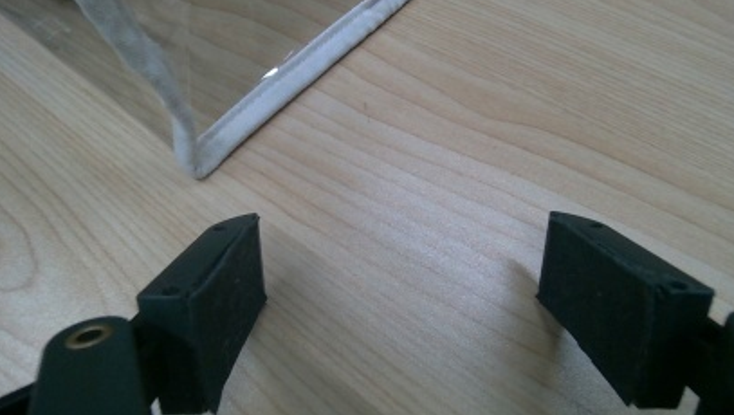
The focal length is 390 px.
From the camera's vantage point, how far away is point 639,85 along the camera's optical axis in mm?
144

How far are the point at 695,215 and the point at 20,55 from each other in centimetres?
24.4

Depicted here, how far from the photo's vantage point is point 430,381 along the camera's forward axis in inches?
3.82

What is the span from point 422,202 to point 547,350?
5.3cm

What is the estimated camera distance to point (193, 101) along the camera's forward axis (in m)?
0.14

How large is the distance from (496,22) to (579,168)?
7.4 centimetres

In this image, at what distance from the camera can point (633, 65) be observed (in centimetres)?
15.0

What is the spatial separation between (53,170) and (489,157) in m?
0.14

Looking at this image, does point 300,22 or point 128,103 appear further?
point 300,22

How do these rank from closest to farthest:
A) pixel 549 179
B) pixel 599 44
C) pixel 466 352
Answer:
pixel 466 352 → pixel 549 179 → pixel 599 44

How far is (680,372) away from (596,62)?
0.13m

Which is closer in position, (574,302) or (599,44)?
(574,302)

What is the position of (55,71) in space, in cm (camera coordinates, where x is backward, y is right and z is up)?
(-14.7, -11.7, 5.1)

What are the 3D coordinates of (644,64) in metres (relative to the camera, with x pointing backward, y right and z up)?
(-0.150, 0.108, 0.056)

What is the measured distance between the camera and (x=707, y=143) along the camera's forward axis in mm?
132

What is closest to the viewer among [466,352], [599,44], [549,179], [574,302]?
[574,302]

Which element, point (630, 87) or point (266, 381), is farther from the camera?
point (630, 87)

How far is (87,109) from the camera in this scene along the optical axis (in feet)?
0.45

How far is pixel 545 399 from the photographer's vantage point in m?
0.10

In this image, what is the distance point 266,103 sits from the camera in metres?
0.14

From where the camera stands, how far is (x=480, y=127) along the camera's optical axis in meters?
0.14

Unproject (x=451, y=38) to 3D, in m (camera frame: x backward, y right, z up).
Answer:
(-0.156, 0.034, 0.067)

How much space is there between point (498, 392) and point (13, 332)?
0.13 m
